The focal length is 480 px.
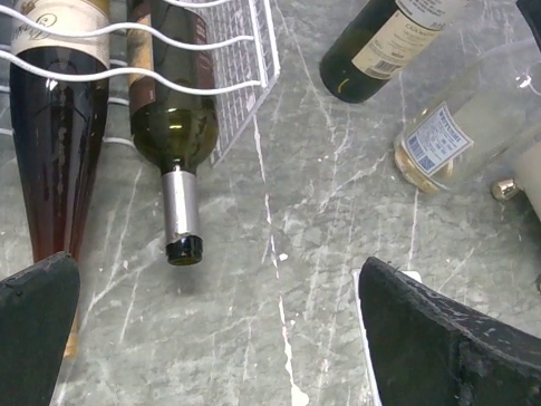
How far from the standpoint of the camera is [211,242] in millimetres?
424

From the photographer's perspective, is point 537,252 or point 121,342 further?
point 537,252

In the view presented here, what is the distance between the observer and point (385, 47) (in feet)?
1.59

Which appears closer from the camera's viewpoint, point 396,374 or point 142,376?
point 396,374

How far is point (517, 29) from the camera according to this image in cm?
80.1

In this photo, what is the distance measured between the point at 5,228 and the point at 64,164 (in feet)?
0.24

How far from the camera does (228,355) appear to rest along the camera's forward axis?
0.39 metres

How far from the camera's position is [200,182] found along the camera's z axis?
0.44 meters

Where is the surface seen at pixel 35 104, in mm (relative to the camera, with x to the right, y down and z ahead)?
(-169, -71, 334)

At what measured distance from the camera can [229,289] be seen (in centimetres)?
41.4

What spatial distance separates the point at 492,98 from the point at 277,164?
207mm

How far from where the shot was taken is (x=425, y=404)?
9.9cm

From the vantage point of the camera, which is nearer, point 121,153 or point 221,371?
point 221,371

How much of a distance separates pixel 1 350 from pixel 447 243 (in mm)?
516

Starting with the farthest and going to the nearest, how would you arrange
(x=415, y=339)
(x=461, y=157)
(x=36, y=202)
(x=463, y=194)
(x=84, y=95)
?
1. (x=463, y=194)
2. (x=461, y=157)
3. (x=84, y=95)
4. (x=36, y=202)
5. (x=415, y=339)

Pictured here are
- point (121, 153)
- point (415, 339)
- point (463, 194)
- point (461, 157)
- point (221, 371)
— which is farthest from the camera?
point (463, 194)

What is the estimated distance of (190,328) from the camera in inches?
15.21

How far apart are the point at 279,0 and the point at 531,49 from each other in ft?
0.93

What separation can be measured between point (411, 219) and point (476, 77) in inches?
6.30

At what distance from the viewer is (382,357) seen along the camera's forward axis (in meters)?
0.13

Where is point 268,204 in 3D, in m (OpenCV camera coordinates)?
(-0.003, 0.002, 0.465)

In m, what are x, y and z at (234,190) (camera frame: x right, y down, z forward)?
(-0.034, -0.012, 0.455)

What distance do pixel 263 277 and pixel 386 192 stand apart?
186 mm
